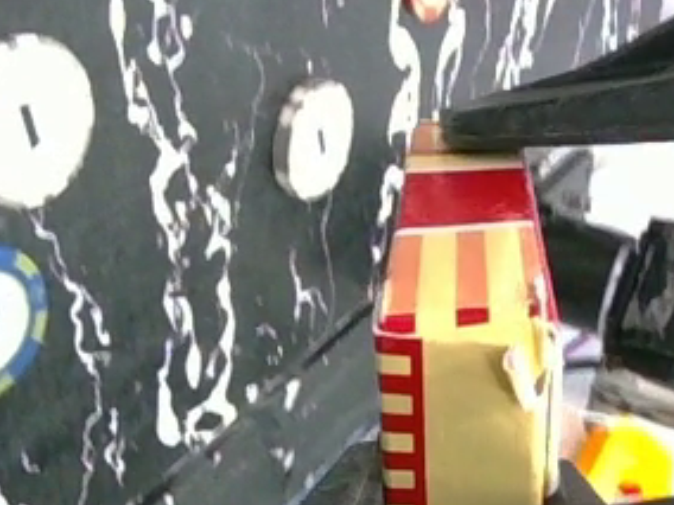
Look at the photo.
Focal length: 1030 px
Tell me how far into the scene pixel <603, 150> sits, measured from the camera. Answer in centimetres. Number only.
69.9
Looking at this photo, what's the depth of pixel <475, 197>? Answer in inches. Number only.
5.8
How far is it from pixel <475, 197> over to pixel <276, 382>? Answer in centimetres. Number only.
25.7
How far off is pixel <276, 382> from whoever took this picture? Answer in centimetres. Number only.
39.4
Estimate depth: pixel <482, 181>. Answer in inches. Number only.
6.1
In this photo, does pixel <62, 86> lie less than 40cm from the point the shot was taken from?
Yes.
